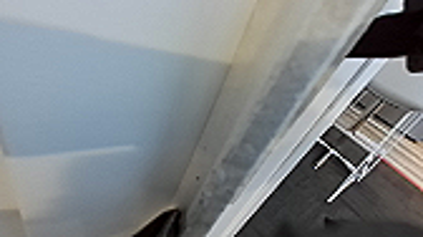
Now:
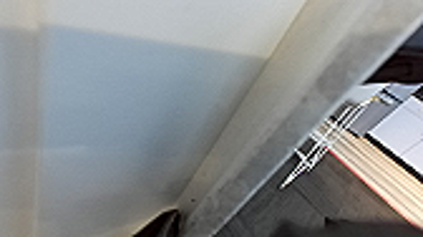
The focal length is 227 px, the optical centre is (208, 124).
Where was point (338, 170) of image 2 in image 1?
[394, 180]
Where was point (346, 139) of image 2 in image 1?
[403, 147]
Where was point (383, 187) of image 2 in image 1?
out of view
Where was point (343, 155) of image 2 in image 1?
[399, 163]
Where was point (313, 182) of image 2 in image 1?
[365, 195]
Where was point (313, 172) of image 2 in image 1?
[364, 184]
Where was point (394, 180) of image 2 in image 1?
out of view
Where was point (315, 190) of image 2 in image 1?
[369, 204]
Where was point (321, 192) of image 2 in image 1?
[375, 207]
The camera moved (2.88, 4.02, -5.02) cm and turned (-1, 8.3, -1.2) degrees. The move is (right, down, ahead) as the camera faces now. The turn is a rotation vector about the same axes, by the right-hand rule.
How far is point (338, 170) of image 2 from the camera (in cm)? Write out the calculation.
Match in image 1: (394, 180)
Lens distortion: small
With the camera's turn undone = (394, 180) rotated by (1, -8.3, 1.2) degrees = (343, 174)
Disparity in x = 343 − 338 = 5 px, too small to triangulate
Estimated depth ≈ 230.5 cm
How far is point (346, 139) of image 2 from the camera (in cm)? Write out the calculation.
Match in image 1: (403, 147)
Lens distortion: small
With the camera's turn undone = (403, 147) rotated by (1, -8.3, 1.2) degrees = (351, 144)
Disparity in x = 351 − 346 = 5 px, too small to triangulate
Estimated depth ≈ 299.8 cm
